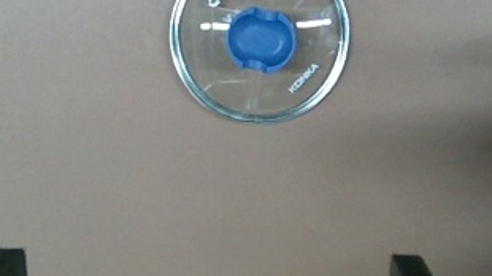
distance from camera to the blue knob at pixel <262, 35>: 54.0 centimetres
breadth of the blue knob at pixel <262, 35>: 6.2 centimetres
